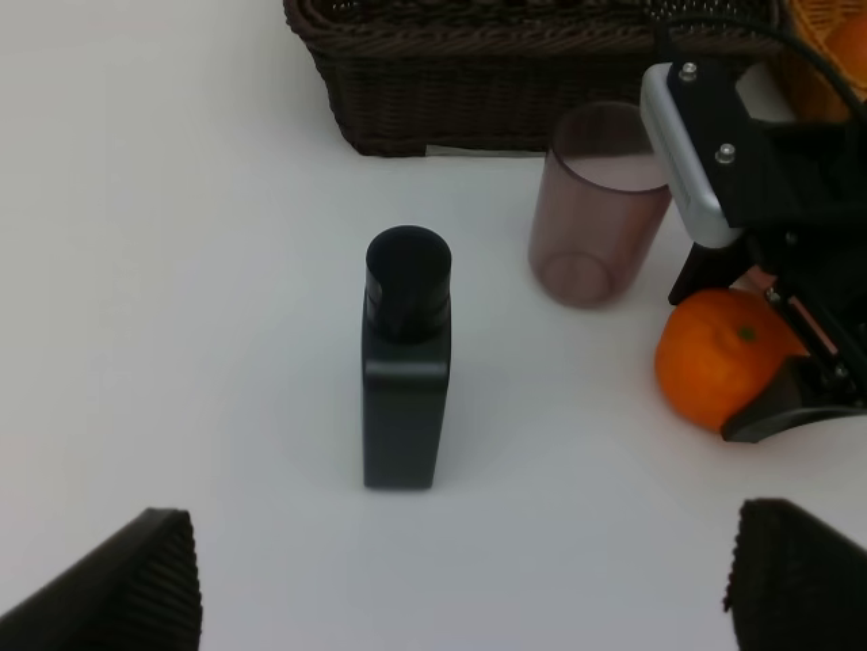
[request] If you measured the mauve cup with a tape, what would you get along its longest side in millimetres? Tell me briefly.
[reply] It measures roughly 114 millimetres.
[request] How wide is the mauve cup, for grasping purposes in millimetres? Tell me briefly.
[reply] Something like 63 millimetres.
